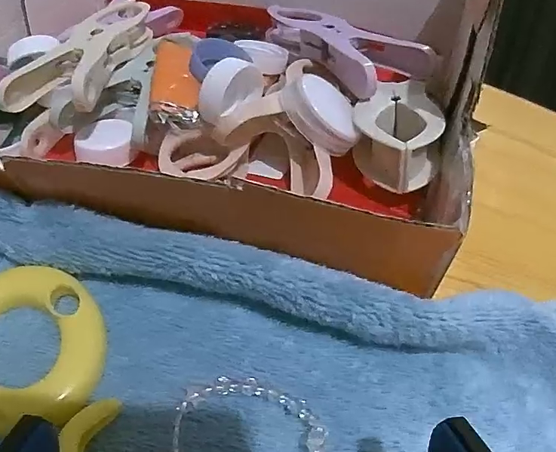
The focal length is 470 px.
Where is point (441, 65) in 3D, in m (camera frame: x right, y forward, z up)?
(0.088, 0.231, 0.088)

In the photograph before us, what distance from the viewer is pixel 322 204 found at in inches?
5.46

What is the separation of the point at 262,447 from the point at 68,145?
0.18 metres

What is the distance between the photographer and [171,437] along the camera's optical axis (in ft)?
0.44

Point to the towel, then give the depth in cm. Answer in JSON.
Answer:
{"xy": [435, 352], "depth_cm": 16.4}

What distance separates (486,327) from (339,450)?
0.227 ft

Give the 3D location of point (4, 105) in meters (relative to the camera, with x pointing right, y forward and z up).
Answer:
(-0.127, 0.189, 0.062)

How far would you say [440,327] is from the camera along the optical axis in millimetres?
150

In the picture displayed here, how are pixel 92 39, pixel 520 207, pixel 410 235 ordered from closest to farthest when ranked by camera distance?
pixel 410 235, pixel 92 39, pixel 520 207

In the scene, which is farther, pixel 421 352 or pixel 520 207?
pixel 520 207

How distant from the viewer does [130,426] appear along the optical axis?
0.445ft

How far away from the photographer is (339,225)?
0.14 meters

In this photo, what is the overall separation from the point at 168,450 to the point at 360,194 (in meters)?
0.14

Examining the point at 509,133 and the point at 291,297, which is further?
the point at 509,133

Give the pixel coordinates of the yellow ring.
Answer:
(24, 348)

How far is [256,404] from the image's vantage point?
14.6cm

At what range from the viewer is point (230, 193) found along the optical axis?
14.5cm

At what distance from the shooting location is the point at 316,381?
15.3cm

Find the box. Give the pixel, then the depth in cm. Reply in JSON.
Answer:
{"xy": [216, 209], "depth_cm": 15.3}

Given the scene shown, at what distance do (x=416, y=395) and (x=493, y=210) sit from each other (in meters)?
0.12
